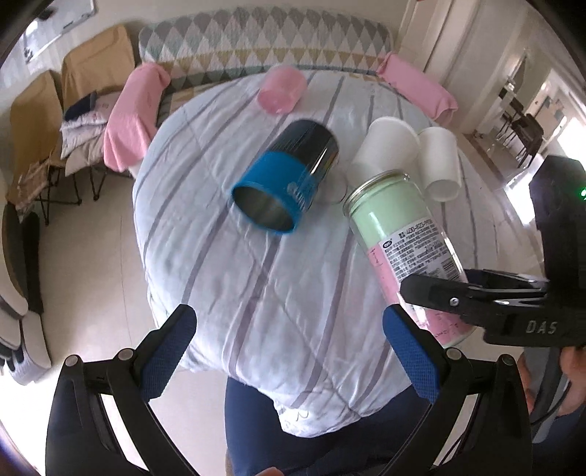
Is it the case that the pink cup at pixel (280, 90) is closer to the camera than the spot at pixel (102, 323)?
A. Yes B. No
A.
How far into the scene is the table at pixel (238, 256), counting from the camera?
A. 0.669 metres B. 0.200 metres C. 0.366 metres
B.
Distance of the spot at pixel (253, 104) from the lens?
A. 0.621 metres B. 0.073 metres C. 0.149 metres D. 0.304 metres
D.
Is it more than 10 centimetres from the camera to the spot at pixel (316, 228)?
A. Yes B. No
A.
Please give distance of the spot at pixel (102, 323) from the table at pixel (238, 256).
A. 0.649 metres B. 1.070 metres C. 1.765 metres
B.
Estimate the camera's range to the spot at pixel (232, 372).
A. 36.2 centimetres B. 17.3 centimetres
B.
